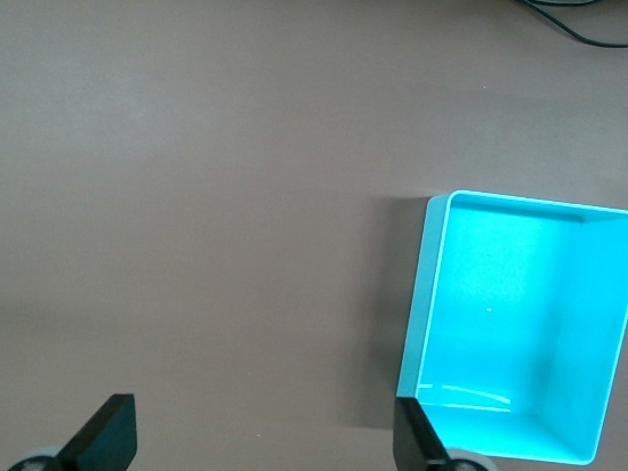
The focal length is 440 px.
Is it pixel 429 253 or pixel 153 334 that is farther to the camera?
pixel 153 334

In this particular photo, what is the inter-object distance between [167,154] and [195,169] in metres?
0.042

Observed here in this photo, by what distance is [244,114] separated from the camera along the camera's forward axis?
0.578m

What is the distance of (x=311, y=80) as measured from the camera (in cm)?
57.8

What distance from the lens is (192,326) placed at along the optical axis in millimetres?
605

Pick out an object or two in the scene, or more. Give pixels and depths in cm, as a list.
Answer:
- empty turquoise bin (517, 336): 63.3 cm

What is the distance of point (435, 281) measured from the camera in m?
0.525

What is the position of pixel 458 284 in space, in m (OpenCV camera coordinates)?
(0.201, 0.069, 0.620)

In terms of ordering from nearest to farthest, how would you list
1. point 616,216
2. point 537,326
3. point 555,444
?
point 616,216
point 555,444
point 537,326

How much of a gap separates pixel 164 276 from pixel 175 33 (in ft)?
1.041

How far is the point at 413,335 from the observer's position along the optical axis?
0.581 meters

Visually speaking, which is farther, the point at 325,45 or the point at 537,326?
the point at 537,326

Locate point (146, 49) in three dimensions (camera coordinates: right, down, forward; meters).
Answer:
(-0.214, -0.238, 0.562)

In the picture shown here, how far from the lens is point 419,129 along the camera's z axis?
59.4 centimetres

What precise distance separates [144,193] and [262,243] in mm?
170

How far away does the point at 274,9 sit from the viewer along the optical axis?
566mm

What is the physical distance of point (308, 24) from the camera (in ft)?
1.872

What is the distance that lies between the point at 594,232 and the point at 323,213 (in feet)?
1.182
